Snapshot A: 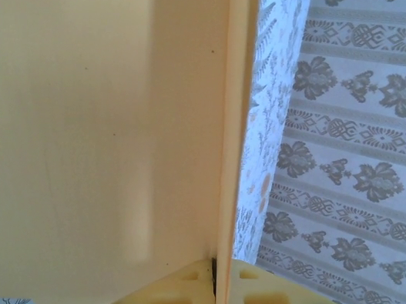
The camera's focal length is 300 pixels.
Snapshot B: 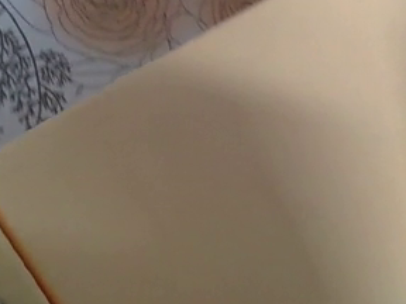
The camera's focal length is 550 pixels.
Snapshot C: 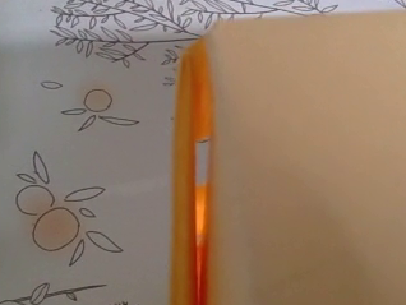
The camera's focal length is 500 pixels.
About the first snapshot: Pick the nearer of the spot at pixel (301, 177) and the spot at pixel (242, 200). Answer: Looks like the spot at pixel (242, 200).
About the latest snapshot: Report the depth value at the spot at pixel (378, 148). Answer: It's roughly 2.9 inches from the lens.
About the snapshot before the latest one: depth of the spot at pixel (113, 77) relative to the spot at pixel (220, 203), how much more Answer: 1.4 inches.
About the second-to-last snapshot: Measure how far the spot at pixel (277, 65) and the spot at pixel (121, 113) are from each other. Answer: Close to 1.5 inches.
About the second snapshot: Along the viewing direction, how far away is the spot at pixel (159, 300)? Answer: 4.0 inches, roughly.
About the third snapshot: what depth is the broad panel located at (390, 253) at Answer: Roughly 2.5 inches from the viewpoint.
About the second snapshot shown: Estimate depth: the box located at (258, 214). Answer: 4.4 inches.
